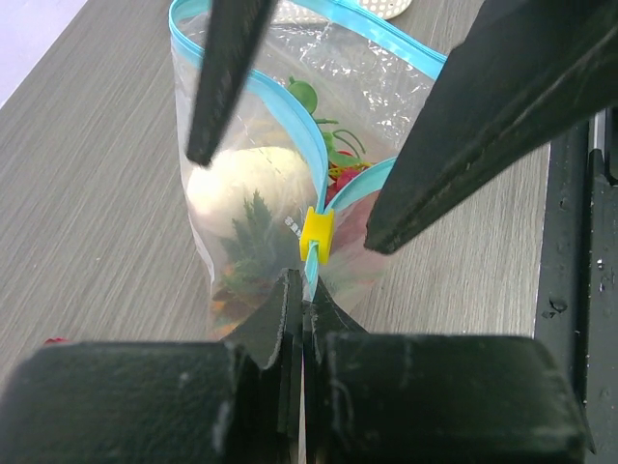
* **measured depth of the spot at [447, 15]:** 50.6 cm
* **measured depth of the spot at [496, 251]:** 36.5 cm
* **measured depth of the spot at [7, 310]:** 39.2 cm
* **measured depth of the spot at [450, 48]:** 48.0 cm
